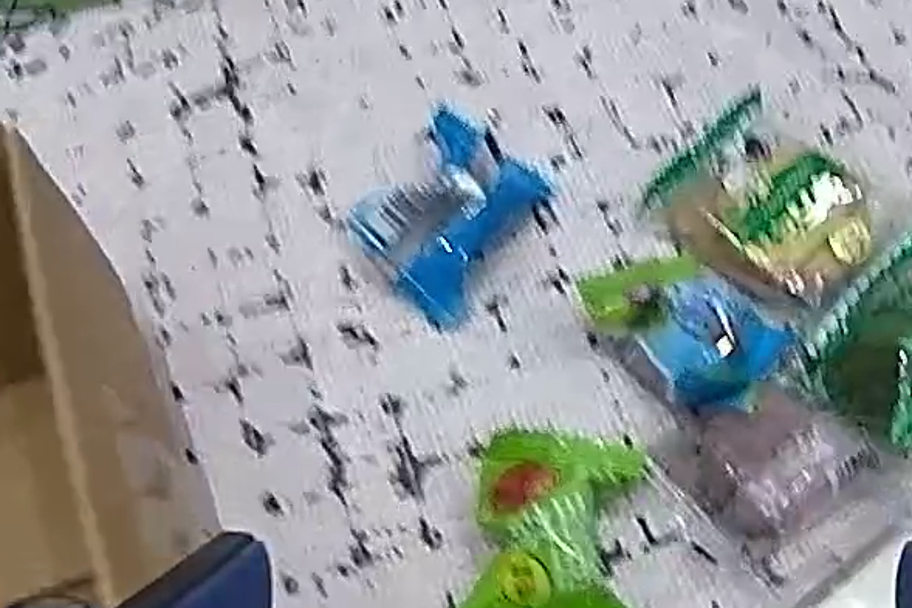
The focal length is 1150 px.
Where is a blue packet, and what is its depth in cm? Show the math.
Pixel: (429, 229)
Edges: (392, 282), (499, 150)
Size in pixels = √((499 - 392)² + (282 - 150)²) = 170 px
Physical size ≈ 5.2 cm
Distance = focal length × physical size / size in pixels = 1150 × 5.2 / 170 = 35.2 cm
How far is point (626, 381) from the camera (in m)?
0.328
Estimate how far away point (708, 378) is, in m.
0.301
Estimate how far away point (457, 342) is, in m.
0.333
